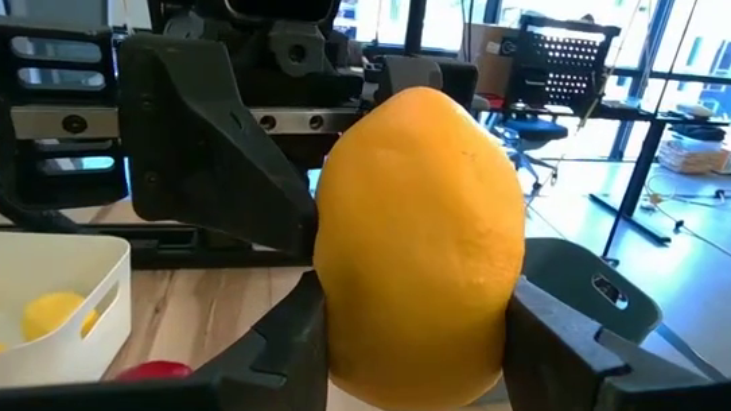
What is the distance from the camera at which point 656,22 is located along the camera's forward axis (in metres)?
3.425

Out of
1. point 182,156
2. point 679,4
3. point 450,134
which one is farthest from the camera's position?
point 679,4

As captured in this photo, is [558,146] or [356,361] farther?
[558,146]

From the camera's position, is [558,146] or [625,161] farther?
[625,161]

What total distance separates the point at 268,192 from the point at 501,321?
66mm

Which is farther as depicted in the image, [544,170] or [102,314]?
[544,170]

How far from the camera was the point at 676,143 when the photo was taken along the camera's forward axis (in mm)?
3324

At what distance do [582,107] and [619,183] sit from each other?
1.725 metres

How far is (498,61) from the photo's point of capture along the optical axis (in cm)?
216.3

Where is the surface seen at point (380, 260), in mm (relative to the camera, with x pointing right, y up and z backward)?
(3, -11, -85)

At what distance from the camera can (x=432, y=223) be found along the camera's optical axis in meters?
0.084

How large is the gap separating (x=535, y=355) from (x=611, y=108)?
8.116 ft

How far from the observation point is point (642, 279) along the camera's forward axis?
7.537 ft

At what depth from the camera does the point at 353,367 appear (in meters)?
0.091

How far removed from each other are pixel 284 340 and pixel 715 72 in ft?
16.247

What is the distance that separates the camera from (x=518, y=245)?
0.092 m

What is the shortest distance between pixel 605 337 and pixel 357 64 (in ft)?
0.466

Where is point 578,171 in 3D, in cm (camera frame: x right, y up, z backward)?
(183.0, 28.8, -367.4)

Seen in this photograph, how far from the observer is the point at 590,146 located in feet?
12.132

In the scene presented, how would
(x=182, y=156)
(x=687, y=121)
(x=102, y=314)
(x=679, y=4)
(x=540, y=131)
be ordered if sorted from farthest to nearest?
(x=679, y=4) → (x=540, y=131) → (x=687, y=121) → (x=102, y=314) → (x=182, y=156)

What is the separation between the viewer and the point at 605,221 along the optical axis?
2.975 m

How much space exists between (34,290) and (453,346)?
42.7 cm

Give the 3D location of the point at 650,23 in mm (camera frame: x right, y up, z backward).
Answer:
(2263, 1440, -3382)
